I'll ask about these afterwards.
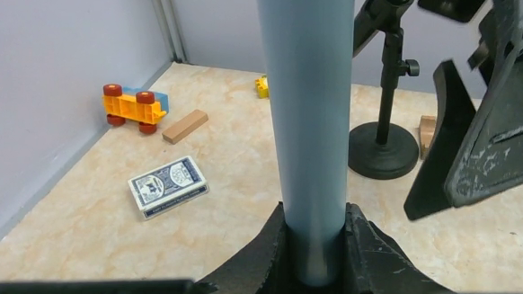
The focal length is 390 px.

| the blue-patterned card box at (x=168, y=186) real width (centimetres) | 9 |
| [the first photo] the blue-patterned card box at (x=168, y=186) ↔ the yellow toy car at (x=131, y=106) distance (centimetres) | 18 |
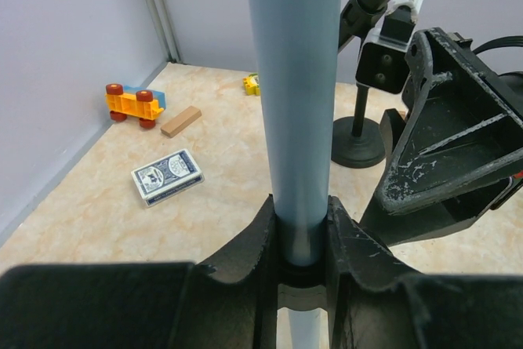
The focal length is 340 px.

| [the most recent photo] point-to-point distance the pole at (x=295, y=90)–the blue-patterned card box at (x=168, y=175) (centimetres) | 48 |
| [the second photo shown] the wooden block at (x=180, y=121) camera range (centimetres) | 60 |
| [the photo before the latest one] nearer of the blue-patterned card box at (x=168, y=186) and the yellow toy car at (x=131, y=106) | blue-patterned card box |
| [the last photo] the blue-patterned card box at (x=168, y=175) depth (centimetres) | 51 |
